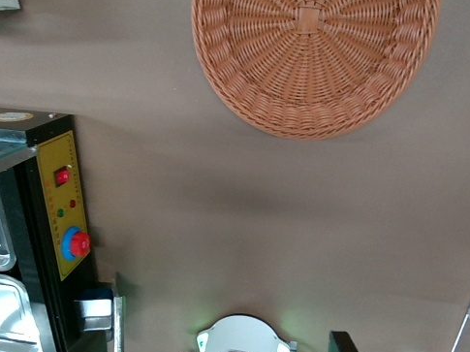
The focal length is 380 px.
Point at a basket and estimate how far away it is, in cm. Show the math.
Position in the image: (307, 56)
Edges: (199, 58), (423, 58)
Span in pixels = 423 - 199 = 224 px
Actual span: about 27.9 cm
Distance from the camera = focal length * actual span / span in pixels = 380 * 27.9 / 224 = 47.3 cm
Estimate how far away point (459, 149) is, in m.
0.547
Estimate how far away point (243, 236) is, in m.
0.658
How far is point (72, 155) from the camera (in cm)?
60.0
